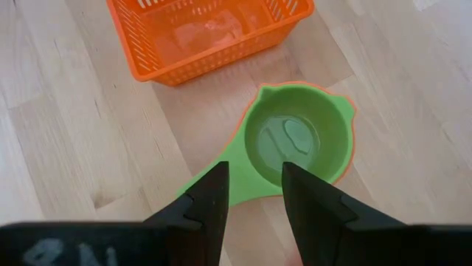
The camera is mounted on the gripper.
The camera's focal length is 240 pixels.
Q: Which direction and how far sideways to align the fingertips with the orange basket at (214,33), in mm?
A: Left by 33 mm
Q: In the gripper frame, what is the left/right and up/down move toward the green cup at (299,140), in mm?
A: Right by 47 mm, then down by 27 mm
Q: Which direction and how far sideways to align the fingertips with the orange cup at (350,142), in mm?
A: Right by 71 mm
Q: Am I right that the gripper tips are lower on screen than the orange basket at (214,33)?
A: Yes
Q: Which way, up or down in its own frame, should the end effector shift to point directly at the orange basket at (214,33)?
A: Up
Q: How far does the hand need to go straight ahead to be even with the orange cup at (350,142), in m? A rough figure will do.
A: 0.06 m
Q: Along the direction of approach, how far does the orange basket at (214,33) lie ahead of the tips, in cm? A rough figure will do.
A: 17 cm
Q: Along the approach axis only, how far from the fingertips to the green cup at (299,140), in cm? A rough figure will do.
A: 10 cm
